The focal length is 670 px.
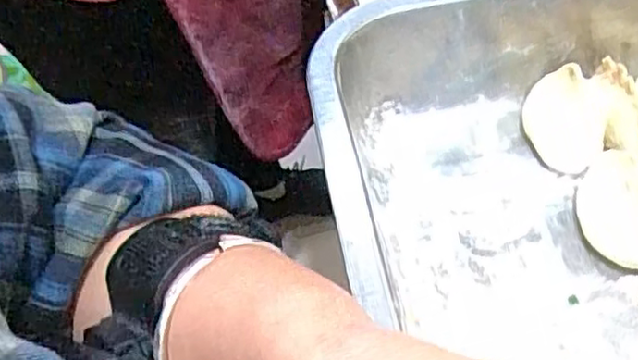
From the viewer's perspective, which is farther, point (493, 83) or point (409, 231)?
point (493, 83)

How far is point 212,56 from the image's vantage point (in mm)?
688

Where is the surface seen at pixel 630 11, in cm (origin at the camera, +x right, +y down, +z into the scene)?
(16.5, -9.0, 34.9)

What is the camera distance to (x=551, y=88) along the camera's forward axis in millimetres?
350

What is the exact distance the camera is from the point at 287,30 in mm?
723

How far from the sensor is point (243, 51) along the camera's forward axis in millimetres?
716

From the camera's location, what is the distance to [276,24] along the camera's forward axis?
715 mm

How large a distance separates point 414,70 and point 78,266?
0.19m

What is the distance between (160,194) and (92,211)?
25 millimetres

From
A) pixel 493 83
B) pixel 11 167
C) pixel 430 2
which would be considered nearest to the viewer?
pixel 11 167

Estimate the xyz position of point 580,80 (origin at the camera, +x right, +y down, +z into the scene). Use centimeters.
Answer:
(13.5, -5.1, 34.1)

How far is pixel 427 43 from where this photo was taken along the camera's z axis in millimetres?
337

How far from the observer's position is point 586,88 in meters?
0.34

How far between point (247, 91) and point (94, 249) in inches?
19.96

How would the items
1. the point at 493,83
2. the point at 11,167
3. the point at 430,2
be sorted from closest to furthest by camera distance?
the point at 11,167, the point at 430,2, the point at 493,83

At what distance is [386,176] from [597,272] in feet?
0.37

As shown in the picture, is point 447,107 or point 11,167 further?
point 447,107

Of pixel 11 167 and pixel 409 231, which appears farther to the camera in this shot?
pixel 409 231

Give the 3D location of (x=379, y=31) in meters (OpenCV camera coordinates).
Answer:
(0.029, -0.072, 0.325)

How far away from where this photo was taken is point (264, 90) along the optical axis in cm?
75.4

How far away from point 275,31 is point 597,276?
49.7 cm

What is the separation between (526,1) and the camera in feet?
1.08
